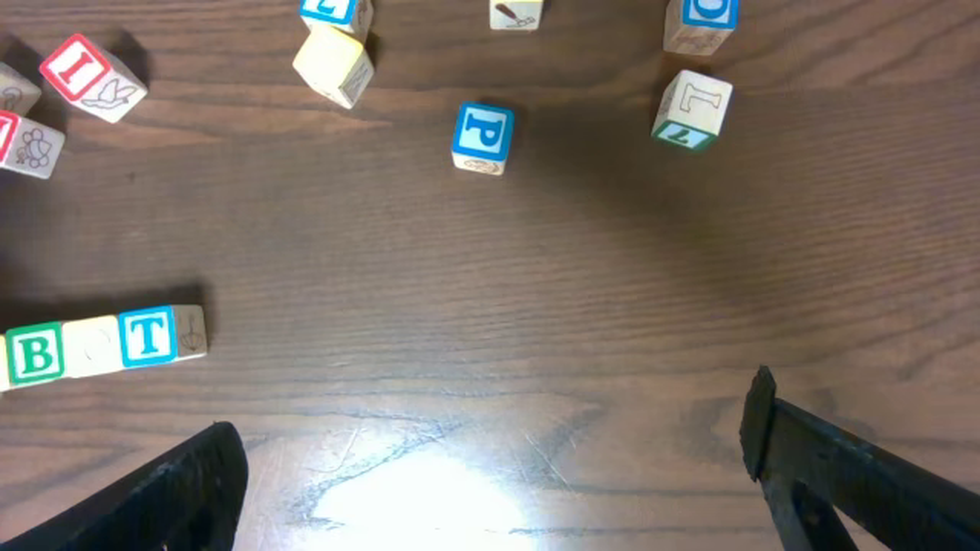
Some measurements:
Prompt: Direction check: does moving the blue-framed cube near (484, 123) to the yellow cube near (331, 63) mean going left or right in the image?
Response: left

Prompt: Is the width of the blue-framed cube near (484, 123) larger than 2.4 inches? (Y/N)
Response: N

